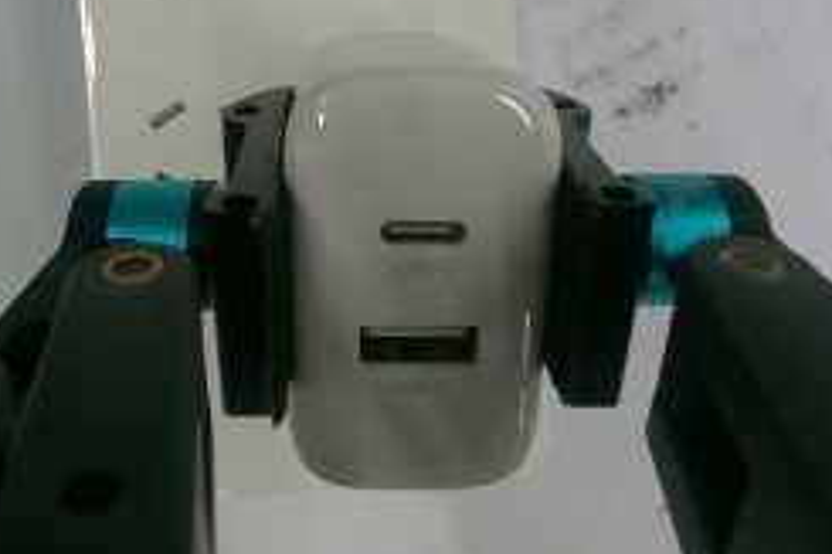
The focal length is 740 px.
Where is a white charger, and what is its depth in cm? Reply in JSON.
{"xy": [422, 137], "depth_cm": 8.6}
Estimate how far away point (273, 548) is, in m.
0.175
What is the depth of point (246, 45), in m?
0.146
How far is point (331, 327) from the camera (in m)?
0.092
